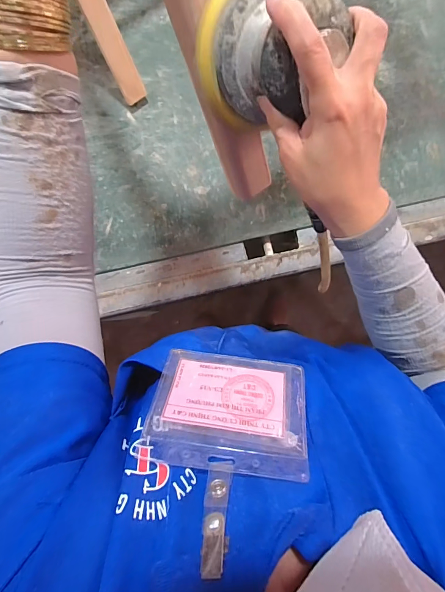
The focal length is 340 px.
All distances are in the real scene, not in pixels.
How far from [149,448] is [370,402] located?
0.153m

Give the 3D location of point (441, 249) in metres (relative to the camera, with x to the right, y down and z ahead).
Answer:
(0.889, -0.187, 1.381)

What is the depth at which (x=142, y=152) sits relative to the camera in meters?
0.680

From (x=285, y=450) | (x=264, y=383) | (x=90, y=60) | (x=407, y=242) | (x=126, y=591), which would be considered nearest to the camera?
(x=126, y=591)

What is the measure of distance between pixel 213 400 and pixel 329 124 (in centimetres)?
20.1

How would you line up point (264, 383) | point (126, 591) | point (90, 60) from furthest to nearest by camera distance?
point (90, 60), point (264, 383), point (126, 591)

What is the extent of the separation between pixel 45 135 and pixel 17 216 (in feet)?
0.198

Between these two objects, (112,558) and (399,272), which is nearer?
(112,558)

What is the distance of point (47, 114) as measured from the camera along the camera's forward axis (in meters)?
0.232

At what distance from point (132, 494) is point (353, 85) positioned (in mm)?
288

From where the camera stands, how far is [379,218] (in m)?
0.258

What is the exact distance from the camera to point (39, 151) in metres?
0.237

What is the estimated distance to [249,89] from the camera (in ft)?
0.904

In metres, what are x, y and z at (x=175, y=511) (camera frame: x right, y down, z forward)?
(-0.026, 0.118, 0.186)

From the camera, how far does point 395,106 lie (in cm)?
70.3

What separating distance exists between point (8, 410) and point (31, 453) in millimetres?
34

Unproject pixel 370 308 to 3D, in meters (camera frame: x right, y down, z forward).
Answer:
(0.138, 0.012, 0.316)

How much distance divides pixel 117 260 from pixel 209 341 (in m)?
0.448

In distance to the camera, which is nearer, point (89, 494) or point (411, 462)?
point (89, 494)

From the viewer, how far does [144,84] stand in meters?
0.678

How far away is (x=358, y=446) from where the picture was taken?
0.217 meters

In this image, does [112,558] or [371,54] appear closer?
[112,558]

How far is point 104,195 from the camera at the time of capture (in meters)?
0.677
